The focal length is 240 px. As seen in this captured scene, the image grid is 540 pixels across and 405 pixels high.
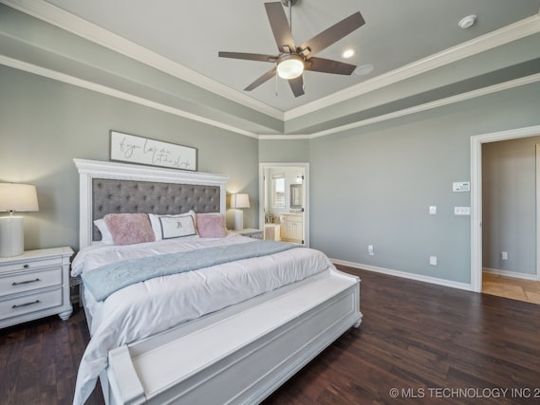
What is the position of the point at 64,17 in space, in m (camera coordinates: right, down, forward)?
(-1.99, -1.78, 2.16)

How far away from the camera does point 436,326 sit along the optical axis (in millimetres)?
2398

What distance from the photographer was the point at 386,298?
305 cm

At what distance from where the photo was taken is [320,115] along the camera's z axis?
4202 millimetres

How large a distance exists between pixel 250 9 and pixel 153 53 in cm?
135

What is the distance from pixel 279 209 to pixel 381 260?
3.86 meters

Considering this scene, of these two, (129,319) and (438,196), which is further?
(438,196)

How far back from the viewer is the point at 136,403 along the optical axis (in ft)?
3.02

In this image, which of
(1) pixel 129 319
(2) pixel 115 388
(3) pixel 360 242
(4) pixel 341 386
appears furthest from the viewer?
(3) pixel 360 242

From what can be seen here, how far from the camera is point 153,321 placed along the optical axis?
4.19ft

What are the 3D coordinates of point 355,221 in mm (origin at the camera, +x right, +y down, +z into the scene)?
(1572, 354, 4490)

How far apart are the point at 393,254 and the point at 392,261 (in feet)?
0.37

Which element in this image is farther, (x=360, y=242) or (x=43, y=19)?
(x=360, y=242)

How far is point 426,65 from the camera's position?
121 inches

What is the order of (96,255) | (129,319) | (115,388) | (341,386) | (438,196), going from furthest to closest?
(438,196) → (96,255) → (341,386) → (129,319) → (115,388)

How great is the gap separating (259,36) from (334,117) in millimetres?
1920

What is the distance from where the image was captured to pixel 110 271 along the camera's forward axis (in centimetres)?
160

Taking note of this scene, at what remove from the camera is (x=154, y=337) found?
50.7 inches

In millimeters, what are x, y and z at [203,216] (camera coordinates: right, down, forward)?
(-988, 209, 3414)

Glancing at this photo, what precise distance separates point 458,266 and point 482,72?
2.46m

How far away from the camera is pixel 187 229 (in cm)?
310

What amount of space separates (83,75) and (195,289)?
286 cm

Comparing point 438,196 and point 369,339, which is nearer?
point 369,339
